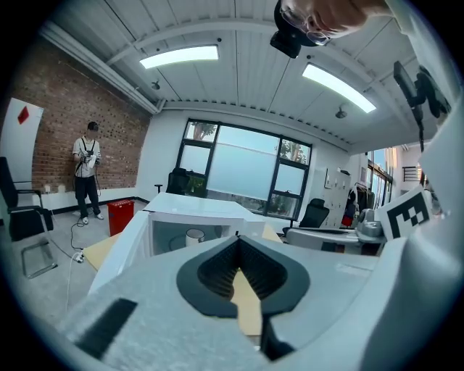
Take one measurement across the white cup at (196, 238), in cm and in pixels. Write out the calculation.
True size ~ 7.1 cm
Edges: (185, 238), (204, 238)
Size in pixels = 204 - 185 = 19 px
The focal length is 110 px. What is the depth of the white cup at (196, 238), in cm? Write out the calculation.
Distance = focal length * true size / size in pixels = 110 * 7.1 / 19 = 41.1 cm
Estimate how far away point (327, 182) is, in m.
1.927
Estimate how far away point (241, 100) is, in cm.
201.5
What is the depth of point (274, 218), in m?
2.628
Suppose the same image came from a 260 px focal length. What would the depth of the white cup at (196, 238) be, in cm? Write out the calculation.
Distance = focal length * true size / size in pixels = 260 * 7.1 / 19 = 97.2 cm
